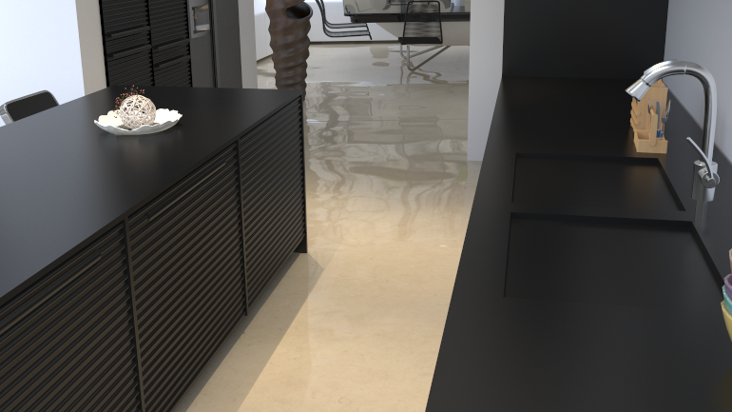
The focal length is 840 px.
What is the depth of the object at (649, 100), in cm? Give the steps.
Endpoints: (631, 115), (667, 88)
True size ≈ 17.1 cm
Apparent size = √((667 - 631)² + (115 - 88)²) = 45 px
Depth = focal length · true size / apparent size = 840 · 17.1 / 45 = 319.2 cm
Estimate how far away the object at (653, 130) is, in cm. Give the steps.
Endpoints: (655, 102), (664, 153)
True size ≈ 18.6 cm
Apparent size = √((664 - 655)² + (153 - 102)²) = 52 px
Depth = focal length · true size / apparent size = 840 · 18.6 / 52 = 300.5 cm
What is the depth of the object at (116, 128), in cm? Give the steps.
Endpoints: (94, 122), (179, 119)
True size ≈ 34.4 cm
Apparent size = √((179 - 94)² + (122 - 119)²) = 85 px
Depth = focal length · true size / apparent size = 840 · 34.4 / 85 = 340.0 cm
